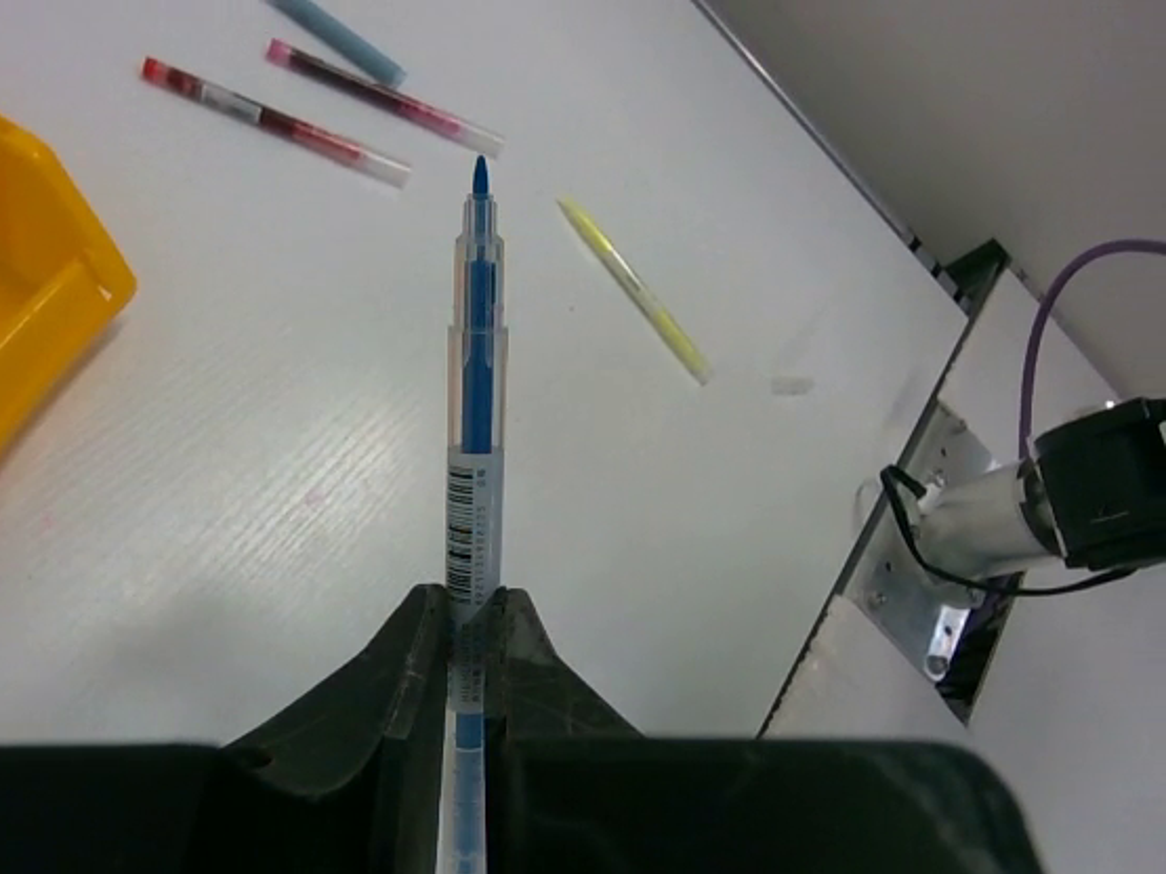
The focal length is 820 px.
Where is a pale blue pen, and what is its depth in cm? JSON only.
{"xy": [337, 32], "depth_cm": 46.0}
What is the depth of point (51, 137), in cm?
37.7
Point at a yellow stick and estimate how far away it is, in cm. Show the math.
Location: (637, 293)
Opposite edges: (563, 200), (707, 378)
Span in pixels = √((707 − 563)² + (378 − 200)²) = 229 px
True span ≈ 14.2 cm
Depth = focal length × true span ÷ span in pixels = 820 × 14.2 ÷ 229 = 50.8 cm
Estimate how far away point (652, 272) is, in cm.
52.2
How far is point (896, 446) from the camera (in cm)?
57.8
